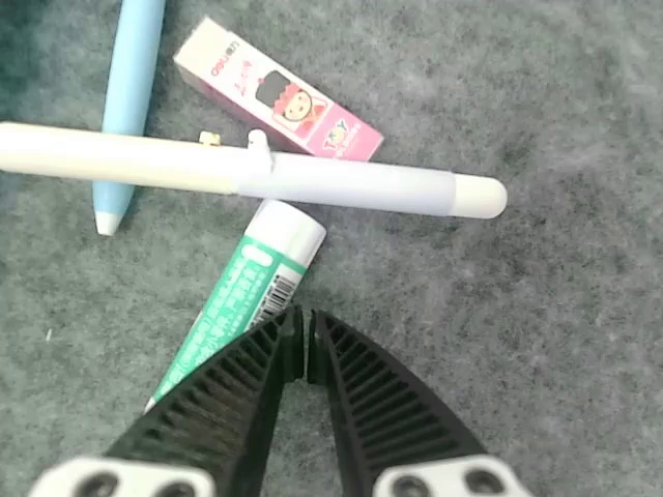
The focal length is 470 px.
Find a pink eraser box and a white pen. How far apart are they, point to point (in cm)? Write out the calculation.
Pink eraser box: at (218, 62), depth ≈ 12.6 cm
White pen: at (60, 152), depth ≈ 10.9 cm
Difference in the image plane ≈ 4.3 cm
Depth difference = 12.6 - 10.9 = 1.7 cm
Distance = sqrt(difference in the image plane^2 + depth difference^2) = sqrt(4.3^2 + 1.7^2) = 4.6 cm
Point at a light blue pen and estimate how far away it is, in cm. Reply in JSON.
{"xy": [141, 16], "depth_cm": 12.5}
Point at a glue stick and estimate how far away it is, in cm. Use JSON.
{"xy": [280, 243], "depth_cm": 11.9}
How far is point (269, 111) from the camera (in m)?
0.13
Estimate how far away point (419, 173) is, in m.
0.12
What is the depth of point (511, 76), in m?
0.15
